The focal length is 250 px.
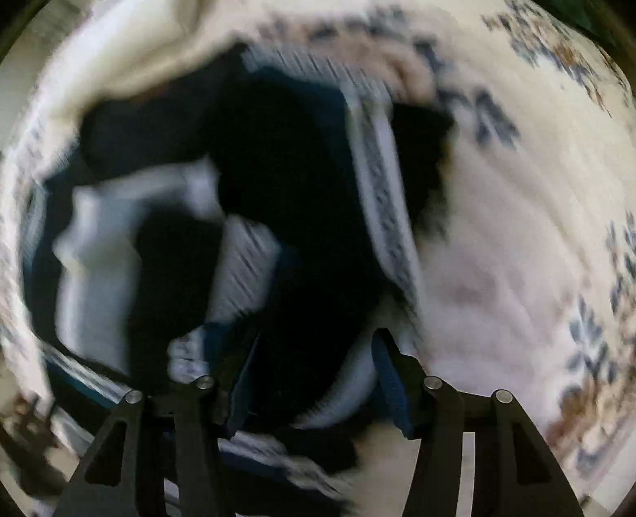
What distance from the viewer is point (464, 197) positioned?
0.147 metres

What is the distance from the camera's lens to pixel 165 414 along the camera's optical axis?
0.197 feet

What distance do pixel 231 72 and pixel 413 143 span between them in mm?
147

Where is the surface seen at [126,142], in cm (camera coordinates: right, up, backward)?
(-16.9, 10.5, -15.7)

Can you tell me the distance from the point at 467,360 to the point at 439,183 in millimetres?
124

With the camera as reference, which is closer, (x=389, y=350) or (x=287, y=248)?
(x=389, y=350)

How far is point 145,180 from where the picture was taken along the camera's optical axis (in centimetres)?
15.3

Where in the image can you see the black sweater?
(287,187)

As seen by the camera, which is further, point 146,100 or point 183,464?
point 146,100

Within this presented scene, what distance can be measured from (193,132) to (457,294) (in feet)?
0.705

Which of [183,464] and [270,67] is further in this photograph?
[270,67]

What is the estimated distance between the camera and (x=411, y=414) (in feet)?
0.212

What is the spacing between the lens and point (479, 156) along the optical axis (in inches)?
5.70

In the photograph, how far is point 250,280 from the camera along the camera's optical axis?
141 mm

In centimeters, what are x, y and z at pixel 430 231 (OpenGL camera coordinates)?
(7.2, 1.8, -14.9)

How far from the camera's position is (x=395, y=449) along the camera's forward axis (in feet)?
0.459

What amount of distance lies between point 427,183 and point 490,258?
68 mm

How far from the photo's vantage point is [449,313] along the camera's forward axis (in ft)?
0.485
